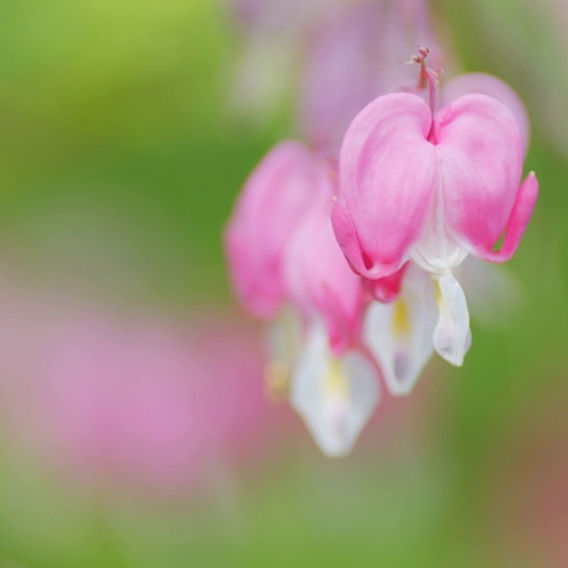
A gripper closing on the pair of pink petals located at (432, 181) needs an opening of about one inch.
